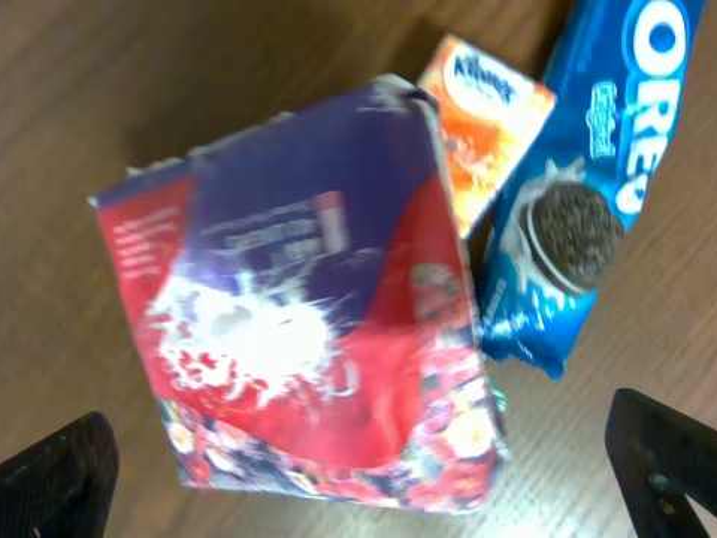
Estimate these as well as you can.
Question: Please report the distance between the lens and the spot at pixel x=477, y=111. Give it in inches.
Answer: 8.2 inches

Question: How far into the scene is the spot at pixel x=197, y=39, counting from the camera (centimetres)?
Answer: 22.4 centimetres

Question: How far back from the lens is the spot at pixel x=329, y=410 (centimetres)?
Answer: 14.4 centimetres

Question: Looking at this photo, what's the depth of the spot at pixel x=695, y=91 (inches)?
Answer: 9.1 inches

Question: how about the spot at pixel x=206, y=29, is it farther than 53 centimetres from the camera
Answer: No

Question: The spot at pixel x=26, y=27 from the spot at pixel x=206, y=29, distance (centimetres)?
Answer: 8.5 centimetres

